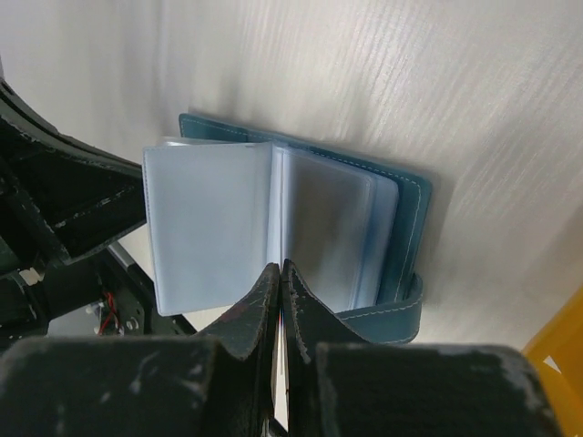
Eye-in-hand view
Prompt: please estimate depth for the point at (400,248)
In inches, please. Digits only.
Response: 5.9

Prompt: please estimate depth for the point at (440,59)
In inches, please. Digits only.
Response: 4.9

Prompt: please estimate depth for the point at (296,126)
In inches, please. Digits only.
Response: 6.8

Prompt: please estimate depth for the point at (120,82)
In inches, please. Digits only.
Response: 10.6

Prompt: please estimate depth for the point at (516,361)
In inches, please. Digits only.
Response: 1.3

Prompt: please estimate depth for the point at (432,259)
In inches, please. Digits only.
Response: 5.8

